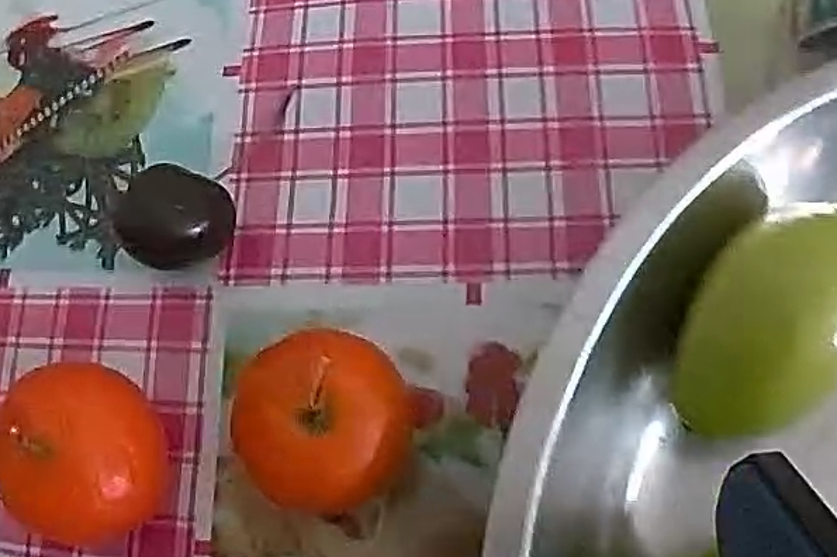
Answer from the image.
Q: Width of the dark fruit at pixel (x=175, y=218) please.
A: 1.1 inches
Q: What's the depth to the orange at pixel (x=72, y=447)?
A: 6.5 inches
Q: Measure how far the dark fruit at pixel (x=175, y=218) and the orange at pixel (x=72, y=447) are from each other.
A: 2.4 inches
